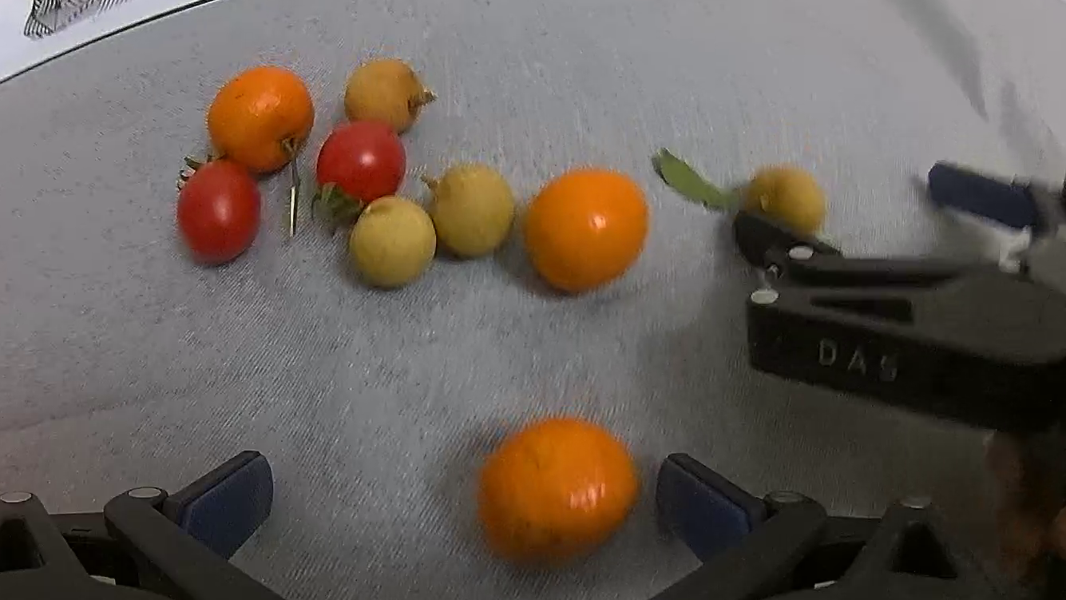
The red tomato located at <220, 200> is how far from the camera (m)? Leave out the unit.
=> 0.176
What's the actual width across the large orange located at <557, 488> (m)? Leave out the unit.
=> 0.038
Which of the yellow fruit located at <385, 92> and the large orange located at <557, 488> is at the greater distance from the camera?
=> yellow fruit
